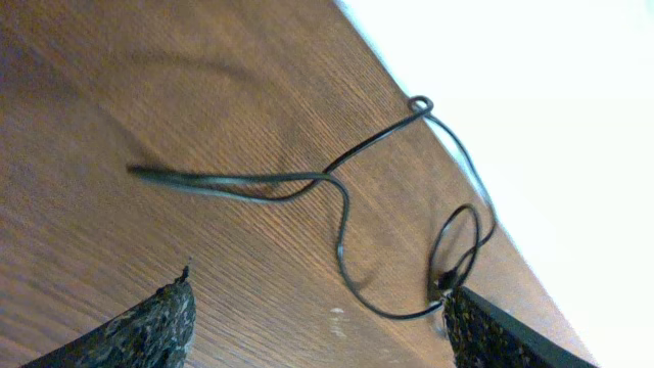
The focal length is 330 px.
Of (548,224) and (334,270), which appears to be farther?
(548,224)

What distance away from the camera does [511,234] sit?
322 millimetres

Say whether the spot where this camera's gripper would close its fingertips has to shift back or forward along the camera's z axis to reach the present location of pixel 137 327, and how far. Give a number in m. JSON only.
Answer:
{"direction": "back", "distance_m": 0.027}

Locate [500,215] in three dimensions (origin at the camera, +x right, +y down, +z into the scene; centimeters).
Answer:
(16.0, 2.9, 30.7)

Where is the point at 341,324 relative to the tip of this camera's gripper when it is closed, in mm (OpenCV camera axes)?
(10, 55, 114)

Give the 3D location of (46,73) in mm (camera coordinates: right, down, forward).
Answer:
(-114, -45, 133)

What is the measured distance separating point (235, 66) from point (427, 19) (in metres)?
0.113

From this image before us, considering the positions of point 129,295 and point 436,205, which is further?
point 436,205

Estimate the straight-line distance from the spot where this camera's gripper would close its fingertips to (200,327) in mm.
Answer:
98

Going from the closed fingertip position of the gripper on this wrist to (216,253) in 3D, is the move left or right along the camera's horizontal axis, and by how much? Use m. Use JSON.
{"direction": "left", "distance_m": 0.056}

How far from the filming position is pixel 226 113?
0.173 m

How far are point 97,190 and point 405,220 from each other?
188 millimetres

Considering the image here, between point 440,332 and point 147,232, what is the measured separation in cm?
22.6

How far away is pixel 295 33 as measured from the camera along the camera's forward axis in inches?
7.80

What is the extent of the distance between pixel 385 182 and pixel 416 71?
0.079 meters

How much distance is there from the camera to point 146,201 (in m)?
0.151

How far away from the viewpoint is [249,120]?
181 mm

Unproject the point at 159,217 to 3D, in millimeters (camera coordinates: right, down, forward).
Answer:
(-78, 15, 154)

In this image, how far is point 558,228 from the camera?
0.278 meters

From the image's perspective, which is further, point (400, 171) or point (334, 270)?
point (400, 171)

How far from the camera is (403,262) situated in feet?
0.792

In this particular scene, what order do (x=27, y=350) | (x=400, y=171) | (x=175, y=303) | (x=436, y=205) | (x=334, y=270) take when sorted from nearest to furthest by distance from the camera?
(x=175, y=303) → (x=27, y=350) → (x=334, y=270) → (x=400, y=171) → (x=436, y=205)

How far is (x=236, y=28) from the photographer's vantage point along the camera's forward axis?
17.8 cm

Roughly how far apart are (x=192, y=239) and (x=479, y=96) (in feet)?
0.631

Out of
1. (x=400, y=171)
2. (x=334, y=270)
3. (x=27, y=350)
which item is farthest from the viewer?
(x=400, y=171)

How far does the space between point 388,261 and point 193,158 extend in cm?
14.6

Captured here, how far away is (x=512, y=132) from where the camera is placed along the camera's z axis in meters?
0.224
